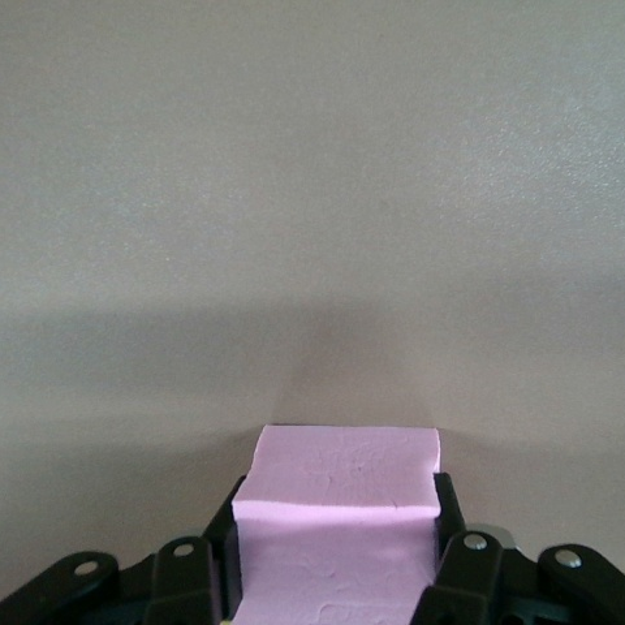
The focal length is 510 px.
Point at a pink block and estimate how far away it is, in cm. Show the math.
Position in the image: (337, 508)
Opposite edges: (238, 525), (432, 525)
Span in the image = 432 - 238 = 194 px
Actual span: about 4.9 cm
Depth = focal length * actual span / span in the image = 510 * 4.9 / 194 = 12.9 cm
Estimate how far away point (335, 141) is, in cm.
17.0
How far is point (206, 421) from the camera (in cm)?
18.3
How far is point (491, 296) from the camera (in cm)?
17.6
